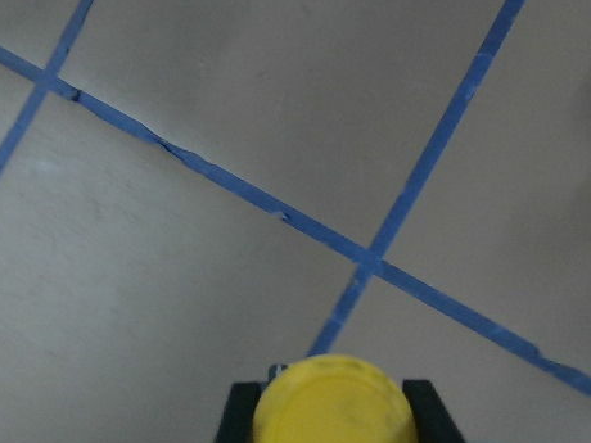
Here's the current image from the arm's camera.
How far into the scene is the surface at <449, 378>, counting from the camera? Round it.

0.34 m

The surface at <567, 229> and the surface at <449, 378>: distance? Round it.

0.11 m

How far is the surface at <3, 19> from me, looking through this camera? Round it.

0.39 m

